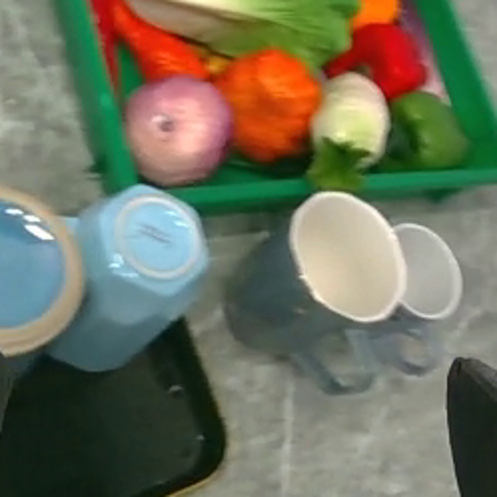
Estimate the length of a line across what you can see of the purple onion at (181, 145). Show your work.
Physical size ≈ 7.0 cm
Edges: (170, 77), (188, 184)
Apparent size = √((188 − 170)² + (184 − 77)²) = 109 px
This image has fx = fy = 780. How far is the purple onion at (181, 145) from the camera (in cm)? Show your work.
Depth = focal length × physical size / apparent size = 780 × 7.0 / 109 = 50.1 cm
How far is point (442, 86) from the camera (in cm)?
70.5
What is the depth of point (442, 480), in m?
0.59
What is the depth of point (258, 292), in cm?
48.8
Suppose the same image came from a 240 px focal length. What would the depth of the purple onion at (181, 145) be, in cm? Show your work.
Depth = focal length × physical size / apparent size = 240 × 7.0 / 109 = 15.4 cm
